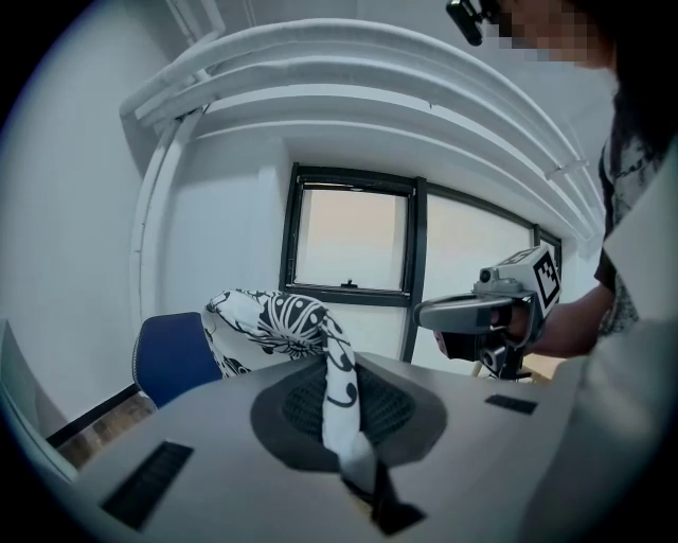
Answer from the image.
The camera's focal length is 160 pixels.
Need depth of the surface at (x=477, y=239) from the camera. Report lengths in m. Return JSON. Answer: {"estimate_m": 1.088}
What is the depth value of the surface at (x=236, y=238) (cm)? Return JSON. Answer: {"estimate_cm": 73.9}
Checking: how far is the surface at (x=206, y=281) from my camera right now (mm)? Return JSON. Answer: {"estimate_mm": 742}
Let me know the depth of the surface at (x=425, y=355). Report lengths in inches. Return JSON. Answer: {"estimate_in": 41.7}
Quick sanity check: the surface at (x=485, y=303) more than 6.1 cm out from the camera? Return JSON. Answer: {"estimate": true}
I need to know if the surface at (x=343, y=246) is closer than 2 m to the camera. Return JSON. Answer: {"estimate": true}
